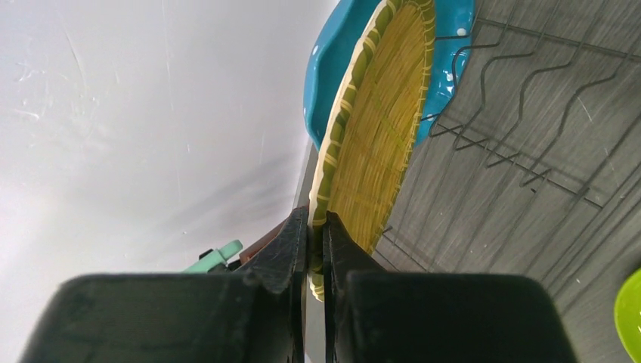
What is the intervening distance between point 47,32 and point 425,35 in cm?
35.6

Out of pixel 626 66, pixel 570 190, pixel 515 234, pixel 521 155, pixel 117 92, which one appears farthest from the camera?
pixel 117 92

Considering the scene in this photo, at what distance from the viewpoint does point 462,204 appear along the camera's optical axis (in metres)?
0.39

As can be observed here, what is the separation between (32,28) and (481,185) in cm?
47.8

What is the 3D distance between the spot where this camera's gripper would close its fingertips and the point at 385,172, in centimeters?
6.9

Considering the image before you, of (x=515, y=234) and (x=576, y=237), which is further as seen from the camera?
(x=515, y=234)

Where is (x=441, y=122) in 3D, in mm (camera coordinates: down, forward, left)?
(-70, 382, -140)

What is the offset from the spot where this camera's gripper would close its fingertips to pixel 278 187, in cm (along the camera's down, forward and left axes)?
(-0.8, 53.3, 8.8)

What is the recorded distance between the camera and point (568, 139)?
11.39 inches

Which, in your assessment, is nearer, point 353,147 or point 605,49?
point 353,147

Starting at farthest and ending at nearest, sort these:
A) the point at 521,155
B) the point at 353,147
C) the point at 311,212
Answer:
the point at 521,155 → the point at 353,147 → the point at 311,212

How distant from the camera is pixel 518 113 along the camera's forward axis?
0.31 meters

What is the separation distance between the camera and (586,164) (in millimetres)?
284

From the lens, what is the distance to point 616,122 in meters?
0.26

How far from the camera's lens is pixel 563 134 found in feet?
0.95

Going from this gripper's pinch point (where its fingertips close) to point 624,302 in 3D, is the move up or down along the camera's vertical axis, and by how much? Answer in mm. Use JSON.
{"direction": "down", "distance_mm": 85}

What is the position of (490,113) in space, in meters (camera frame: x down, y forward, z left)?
(-0.071, 0.335, -0.174)

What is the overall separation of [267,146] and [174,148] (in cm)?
16.1

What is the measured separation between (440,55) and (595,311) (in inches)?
11.35

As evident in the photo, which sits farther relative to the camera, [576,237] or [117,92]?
[117,92]

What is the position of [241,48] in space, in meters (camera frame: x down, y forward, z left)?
(-0.181, 0.437, 0.109)

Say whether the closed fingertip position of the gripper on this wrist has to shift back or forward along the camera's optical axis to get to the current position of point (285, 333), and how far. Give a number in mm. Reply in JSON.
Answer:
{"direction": "back", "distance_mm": 94}

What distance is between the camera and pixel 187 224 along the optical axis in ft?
1.96

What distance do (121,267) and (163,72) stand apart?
0.37 m

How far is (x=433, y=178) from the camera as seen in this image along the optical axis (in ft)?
1.36

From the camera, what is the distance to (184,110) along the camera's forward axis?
448 mm

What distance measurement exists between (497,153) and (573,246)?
0.11 metres
